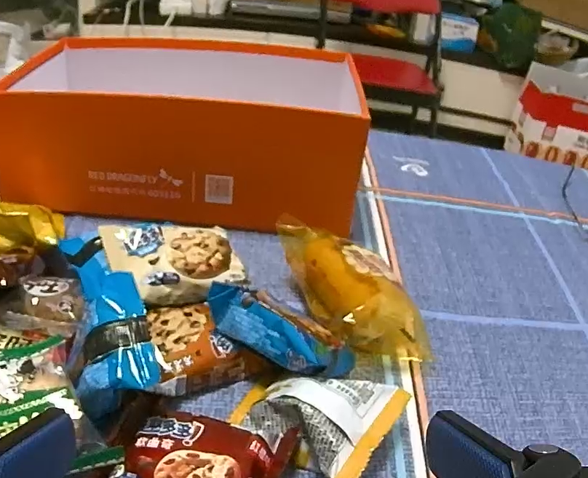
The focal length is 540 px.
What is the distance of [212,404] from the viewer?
0.278 meters

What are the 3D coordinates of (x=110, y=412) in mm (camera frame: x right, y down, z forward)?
(-87, 82, 240)

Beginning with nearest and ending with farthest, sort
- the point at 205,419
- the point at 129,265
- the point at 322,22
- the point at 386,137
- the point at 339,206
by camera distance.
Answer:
the point at 205,419, the point at 129,265, the point at 339,206, the point at 386,137, the point at 322,22

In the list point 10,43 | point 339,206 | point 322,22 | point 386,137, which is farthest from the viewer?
point 10,43

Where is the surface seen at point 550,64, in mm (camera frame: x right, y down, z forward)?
(823, -571, 1547)

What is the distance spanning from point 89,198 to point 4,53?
1.390 metres

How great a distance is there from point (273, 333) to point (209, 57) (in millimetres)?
315

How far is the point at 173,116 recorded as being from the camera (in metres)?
0.360

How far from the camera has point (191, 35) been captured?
59.19 inches

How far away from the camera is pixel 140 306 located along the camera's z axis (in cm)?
24.2

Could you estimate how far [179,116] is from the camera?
0.359 meters

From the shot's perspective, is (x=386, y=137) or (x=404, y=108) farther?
(x=404, y=108)

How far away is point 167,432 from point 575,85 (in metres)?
1.624

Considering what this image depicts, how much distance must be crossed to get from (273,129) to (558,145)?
137.2cm

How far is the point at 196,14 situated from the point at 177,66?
115.6 centimetres

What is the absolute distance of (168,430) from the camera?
0.230 metres

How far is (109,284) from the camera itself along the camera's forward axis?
0.251m

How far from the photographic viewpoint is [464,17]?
1473 millimetres

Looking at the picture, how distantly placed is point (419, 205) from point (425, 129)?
3.908 ft

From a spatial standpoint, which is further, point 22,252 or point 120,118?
point 120,118

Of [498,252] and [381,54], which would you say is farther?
[381,54]

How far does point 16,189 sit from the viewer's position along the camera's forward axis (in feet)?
1.291

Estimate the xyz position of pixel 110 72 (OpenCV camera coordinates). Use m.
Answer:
(-0.174, -0.165, 0.491)
